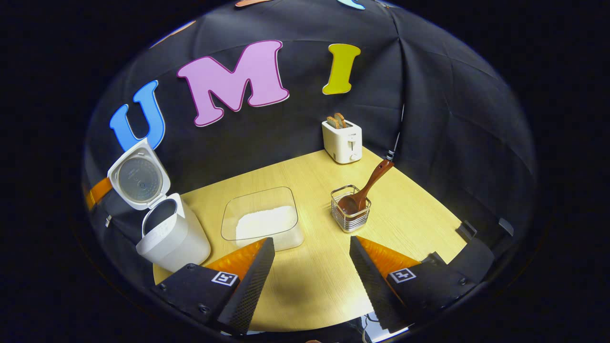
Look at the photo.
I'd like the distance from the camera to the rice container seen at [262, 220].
approximately 437 mm
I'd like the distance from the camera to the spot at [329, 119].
approximately 666 mm
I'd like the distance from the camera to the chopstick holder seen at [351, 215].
approximately 323 mm
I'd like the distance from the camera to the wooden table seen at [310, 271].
approximately 305 mm
